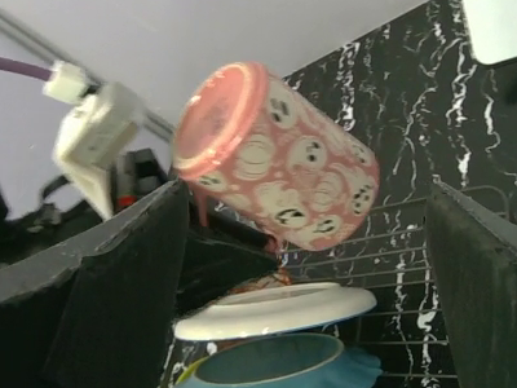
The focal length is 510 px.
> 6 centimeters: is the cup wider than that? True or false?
True
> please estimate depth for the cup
29.3 centimeters
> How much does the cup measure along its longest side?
14.1 centimeters
